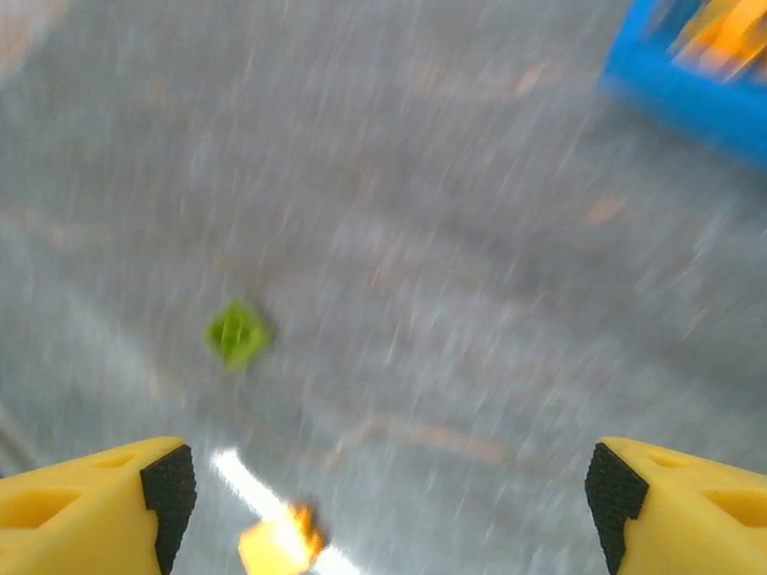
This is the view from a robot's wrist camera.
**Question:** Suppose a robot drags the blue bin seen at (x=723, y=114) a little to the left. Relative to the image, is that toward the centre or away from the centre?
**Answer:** toward the centre

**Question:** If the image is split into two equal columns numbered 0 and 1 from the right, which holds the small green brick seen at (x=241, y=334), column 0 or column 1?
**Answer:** column 1

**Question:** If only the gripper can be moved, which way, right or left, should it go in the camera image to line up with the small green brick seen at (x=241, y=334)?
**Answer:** left

